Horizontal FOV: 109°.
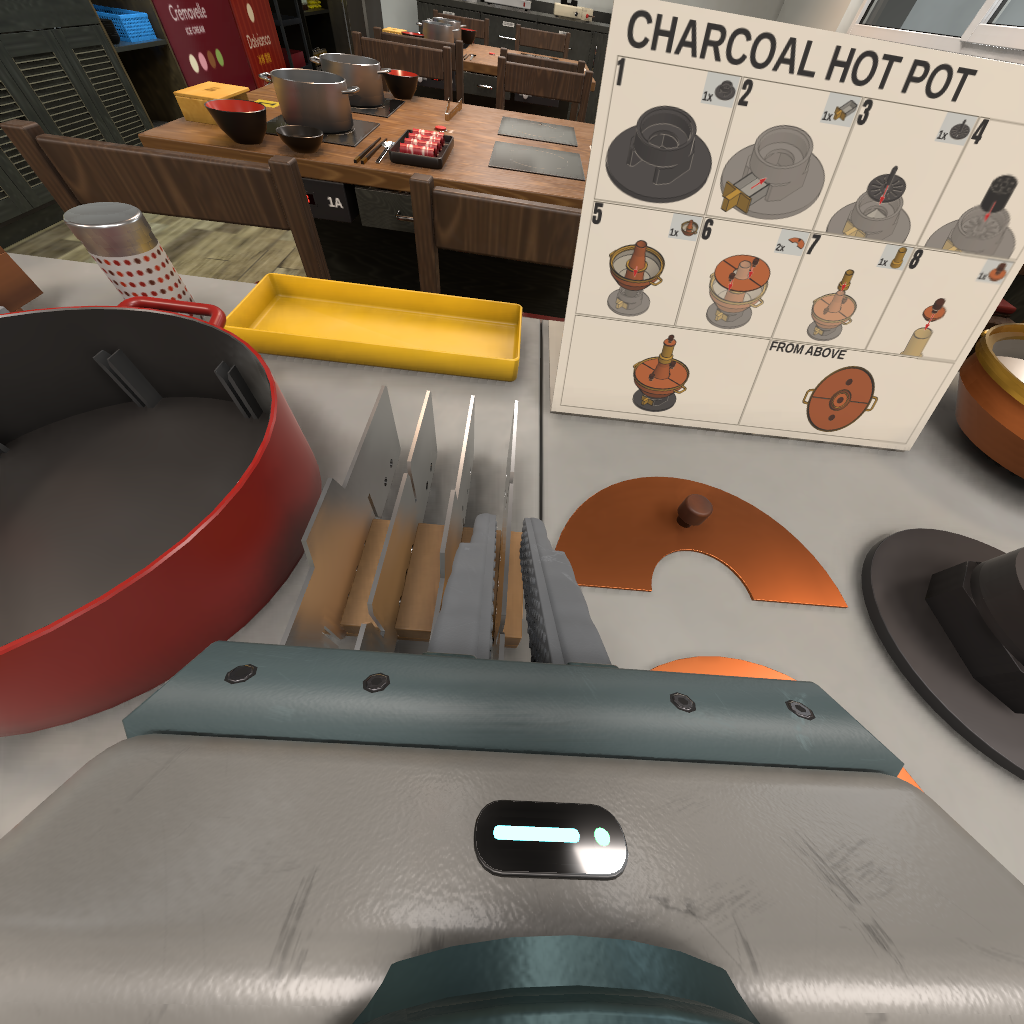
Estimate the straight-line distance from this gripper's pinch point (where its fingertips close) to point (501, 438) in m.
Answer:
0.185

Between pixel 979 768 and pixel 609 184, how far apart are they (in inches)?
20.24

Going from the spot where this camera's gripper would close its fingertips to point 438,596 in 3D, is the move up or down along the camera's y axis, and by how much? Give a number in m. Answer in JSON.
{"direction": "down", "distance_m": 0.030}

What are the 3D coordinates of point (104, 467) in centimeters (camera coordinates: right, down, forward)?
(-33.8, -3.7, 29.8)

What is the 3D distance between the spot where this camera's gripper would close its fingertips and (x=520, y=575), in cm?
5.9

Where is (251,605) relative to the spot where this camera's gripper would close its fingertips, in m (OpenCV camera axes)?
(-0.173, 0.049, 0.034)

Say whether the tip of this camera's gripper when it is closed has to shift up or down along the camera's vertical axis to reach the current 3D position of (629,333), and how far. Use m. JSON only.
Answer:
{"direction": "up", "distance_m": 0.192}

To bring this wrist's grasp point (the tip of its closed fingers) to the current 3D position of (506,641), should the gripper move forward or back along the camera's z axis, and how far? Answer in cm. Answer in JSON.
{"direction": "forward", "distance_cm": 3.2}

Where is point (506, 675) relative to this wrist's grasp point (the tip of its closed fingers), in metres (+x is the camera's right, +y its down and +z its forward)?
(0.001, 0.019, -0.136)

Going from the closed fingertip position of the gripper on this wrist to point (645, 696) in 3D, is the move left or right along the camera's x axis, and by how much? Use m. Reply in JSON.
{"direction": "right", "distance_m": 0.028}

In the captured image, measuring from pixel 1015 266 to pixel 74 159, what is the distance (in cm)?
117.5

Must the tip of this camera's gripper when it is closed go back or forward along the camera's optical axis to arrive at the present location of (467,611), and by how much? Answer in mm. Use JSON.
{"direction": "back", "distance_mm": 99}

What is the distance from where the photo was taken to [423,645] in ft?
0.822

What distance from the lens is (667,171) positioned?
0.306 metres

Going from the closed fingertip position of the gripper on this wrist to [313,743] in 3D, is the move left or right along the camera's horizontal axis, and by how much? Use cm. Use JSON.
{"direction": "left", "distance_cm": 2.8}

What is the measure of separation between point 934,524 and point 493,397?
47.1 cm

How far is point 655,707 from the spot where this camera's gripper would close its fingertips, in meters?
0.145

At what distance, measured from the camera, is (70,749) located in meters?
0.201

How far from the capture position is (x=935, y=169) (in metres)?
0.307

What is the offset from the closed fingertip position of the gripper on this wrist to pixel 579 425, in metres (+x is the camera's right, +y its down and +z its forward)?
(0.076, -0.108, 0.184)
